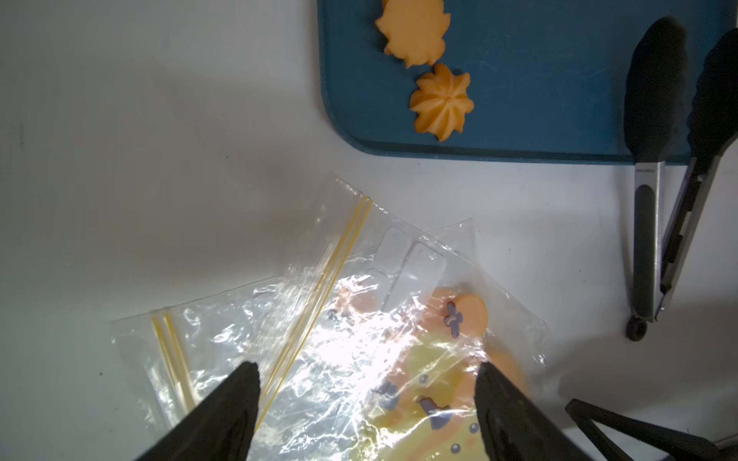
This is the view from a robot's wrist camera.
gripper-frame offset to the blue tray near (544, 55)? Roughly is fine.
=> right by 13 centimetres, then up by 11 centimetres, then forward by 16 centimetres
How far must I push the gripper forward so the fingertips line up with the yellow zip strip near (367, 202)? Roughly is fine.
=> around 9 centimetres
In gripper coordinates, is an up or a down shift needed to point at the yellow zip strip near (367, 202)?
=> up
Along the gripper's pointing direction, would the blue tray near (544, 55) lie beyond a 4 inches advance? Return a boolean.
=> true
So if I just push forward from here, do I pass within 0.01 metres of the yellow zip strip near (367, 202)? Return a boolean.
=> false
